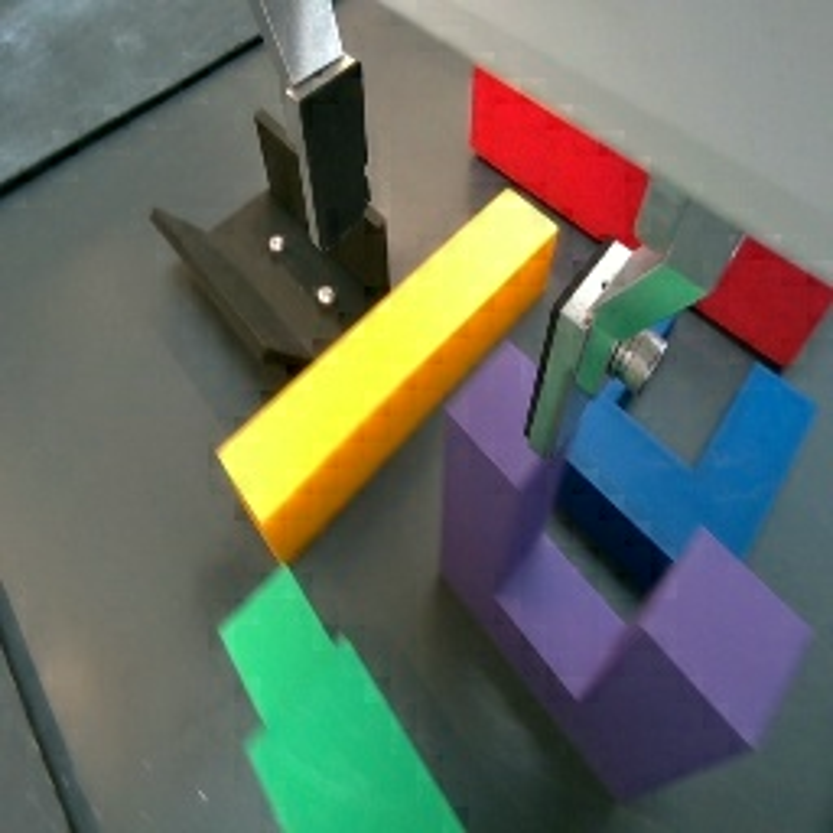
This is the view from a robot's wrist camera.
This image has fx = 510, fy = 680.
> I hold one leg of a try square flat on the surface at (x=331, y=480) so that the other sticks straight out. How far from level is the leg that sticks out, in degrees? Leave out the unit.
0
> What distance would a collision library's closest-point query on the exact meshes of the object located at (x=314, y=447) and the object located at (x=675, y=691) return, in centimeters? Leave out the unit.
5
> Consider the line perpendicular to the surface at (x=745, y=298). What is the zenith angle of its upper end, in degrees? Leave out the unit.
88
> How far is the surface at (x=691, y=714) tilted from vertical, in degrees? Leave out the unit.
1
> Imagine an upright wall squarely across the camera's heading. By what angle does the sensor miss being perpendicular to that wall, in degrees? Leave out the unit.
35
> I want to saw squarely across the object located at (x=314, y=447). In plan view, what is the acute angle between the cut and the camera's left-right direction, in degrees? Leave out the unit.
49
